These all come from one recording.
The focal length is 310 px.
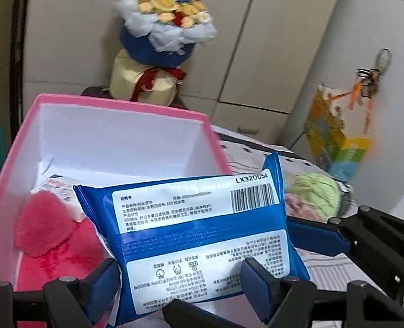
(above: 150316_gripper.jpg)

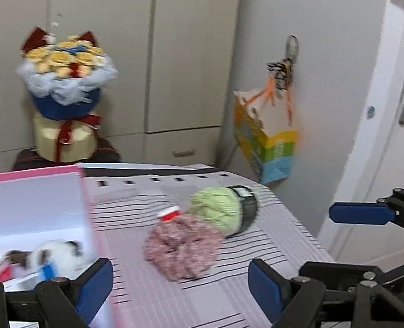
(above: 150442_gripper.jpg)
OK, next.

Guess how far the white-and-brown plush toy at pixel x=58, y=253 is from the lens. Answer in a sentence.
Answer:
Relative to the camera, the white-and-brown plush toy at pixel x=58, y=253 sits at a depth of 30 cm.
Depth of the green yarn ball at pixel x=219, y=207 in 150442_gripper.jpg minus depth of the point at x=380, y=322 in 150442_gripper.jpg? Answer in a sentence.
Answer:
How much farther the green yarn ball at pixel x=219, y=207 in 150442_gripper.jpg is than the point at x=380, y=322 in 150442_gripper.jpg from the camera: 38 cm.
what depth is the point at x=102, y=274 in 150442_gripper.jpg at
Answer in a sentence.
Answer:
The distance from the camera to the point at x=102, y=274 in 150442_gripper.jpg is 12 cm.
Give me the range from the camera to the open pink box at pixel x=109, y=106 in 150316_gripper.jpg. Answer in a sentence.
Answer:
The open pink box at pixel x=109, y=106 in 150316_gripper.jpg appears at a camera distance of 35 cm.
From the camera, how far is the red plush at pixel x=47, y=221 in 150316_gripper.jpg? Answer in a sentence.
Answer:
Relative to the camera, the red plush at pixel x=47, y=221 in 150316_gripper.jpg sits at a depth of 26 cm.
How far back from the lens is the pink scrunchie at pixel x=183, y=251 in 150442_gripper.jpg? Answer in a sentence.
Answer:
The image puts the pink scrunchie at pixel x=183, y=251 in 150442_gripper.jpg at a depth of 40 cm.
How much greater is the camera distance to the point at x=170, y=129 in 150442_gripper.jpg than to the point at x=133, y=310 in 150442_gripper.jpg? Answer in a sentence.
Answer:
Relative to the point at x=133, y=310 in 150442_gripper.jpg, the point at x=170, y=129 in 150442_gripper.jpg is further back by 91 cm.
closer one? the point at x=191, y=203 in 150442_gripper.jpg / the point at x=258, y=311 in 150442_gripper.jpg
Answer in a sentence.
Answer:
Between the point at x=191, y=203 in 150442_gripper.jpg and the point at x=258, y=311 in 150442_gripper.jpg, the one that comes first in depth is the point at x=258, y=311 in 150442_gripper.jpg.
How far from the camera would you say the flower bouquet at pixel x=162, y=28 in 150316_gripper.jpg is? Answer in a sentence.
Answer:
From where the picture was taken, the flower bouquet at pixel x=162, y=28 in 150316_gripper.jpg is about 68 cm away.
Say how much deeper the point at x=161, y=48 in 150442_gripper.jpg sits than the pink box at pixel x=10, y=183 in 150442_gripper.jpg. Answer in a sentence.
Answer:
Depth-wise, the point at x=161, y=48 in 150442_gripper.jpg exceeds the pink box at pixel x=10, y=183 in 150442_gripper.jpg by 71 cm.
